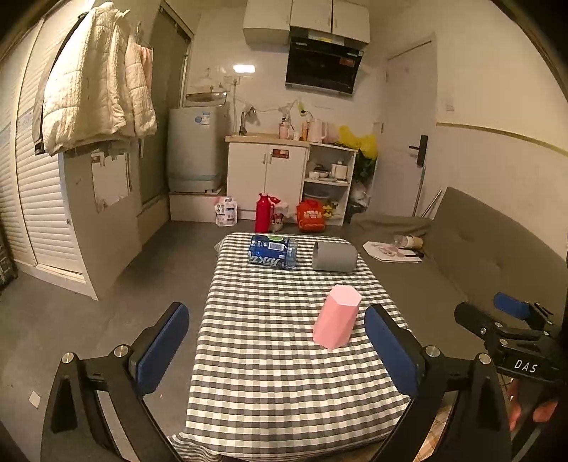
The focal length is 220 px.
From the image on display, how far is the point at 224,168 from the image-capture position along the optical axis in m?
2.002

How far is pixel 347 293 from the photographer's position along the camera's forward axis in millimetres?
314

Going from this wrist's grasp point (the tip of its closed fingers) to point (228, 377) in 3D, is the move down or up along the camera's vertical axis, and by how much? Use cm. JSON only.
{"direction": "down", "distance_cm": 15.4}

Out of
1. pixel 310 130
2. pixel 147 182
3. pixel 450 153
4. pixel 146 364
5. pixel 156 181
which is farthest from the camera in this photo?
pixel 310 130

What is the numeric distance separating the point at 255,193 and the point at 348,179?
3.098ft

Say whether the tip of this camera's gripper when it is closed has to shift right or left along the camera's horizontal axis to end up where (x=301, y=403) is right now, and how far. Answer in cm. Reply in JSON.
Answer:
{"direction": "right", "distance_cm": 3.4}

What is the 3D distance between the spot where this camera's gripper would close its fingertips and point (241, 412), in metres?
0.205

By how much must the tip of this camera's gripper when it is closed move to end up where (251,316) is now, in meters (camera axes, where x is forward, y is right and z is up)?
(0.247, -0.045, -0.097)

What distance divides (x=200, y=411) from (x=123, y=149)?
1346 millimetres

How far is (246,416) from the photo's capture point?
0.693 ft

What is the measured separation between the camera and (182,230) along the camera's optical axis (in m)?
1.807

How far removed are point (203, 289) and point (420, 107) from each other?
207.4cm

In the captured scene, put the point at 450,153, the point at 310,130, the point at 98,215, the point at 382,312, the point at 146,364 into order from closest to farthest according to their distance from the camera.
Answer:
1. the point at 146,364
2. the point at 382,312
3. the point at 98,215
4. the point at 450,153
5. the point at 310,130

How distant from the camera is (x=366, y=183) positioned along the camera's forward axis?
2186 mm

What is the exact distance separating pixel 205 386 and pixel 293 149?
1.911 metres

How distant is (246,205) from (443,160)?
173.1 cm

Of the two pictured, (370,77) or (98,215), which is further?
(370,77)

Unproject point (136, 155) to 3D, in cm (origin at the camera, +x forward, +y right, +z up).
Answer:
(124.4, -99.8, 62.8)

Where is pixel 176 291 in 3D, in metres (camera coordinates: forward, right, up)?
(1.118, -0.558, -0.267)

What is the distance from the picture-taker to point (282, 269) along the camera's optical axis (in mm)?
525

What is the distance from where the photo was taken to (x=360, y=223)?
1166 mm

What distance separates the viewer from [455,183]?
97.8cm

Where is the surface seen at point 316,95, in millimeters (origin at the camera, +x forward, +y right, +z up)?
(1907, 428, 1570)

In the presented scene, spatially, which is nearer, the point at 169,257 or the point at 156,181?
the point at 169,257

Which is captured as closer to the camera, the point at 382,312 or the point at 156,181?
the point at 382,312

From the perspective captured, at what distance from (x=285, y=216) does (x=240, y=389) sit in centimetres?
169.7

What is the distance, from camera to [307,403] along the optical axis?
23.4cm
